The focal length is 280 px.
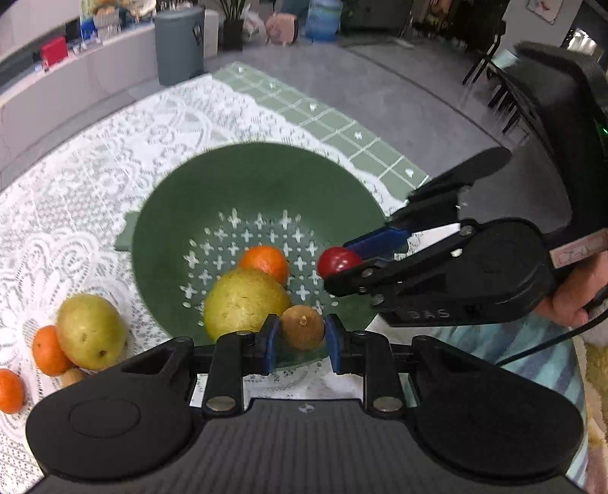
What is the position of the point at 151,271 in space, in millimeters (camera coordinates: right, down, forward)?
(-112, 13, 186)

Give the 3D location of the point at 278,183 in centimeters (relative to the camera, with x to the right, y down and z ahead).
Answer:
(-2.7, -7.0, 27.4)

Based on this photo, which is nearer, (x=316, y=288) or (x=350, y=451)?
(x=350, y=451)

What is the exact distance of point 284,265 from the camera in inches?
9.38

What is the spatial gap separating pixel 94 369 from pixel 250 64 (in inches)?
67.17

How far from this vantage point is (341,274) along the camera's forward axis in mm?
177

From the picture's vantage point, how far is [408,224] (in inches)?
7.17

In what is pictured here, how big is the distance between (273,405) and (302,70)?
1.746 meters

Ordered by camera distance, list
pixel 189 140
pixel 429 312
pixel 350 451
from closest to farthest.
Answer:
pixel 350 451, pixel 429 312, pixel 189 140

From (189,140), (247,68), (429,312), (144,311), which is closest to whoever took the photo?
(429,312)

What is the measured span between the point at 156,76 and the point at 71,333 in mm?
1579

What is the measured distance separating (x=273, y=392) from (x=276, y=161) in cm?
20.6

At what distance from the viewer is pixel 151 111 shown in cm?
37.3

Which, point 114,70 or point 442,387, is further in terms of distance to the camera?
point 114,70

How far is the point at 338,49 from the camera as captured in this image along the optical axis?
1.753 metres

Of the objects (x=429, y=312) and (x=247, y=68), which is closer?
(x=429, y=312)

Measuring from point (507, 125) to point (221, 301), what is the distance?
2478 mm

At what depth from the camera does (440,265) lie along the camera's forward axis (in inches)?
4.79

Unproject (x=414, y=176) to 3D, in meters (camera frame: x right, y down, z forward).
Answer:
(0.164, -0.115, 0.391)

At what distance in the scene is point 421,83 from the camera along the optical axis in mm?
1697

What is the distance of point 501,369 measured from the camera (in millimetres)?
63

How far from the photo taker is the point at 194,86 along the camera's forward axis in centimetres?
42.7

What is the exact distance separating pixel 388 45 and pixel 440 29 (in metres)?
2.284
